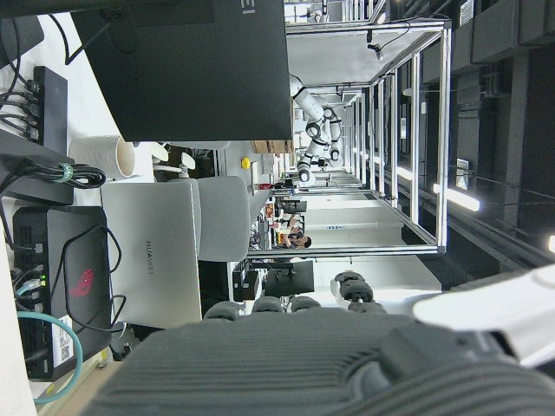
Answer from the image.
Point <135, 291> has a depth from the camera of 84.5 cm.
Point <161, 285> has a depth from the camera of 83.5 cm.
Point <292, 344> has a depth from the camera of 9.6 cm.
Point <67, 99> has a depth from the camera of 71.2 cm.
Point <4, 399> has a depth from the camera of 46.8 cm.
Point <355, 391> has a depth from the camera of 7.7 cm.
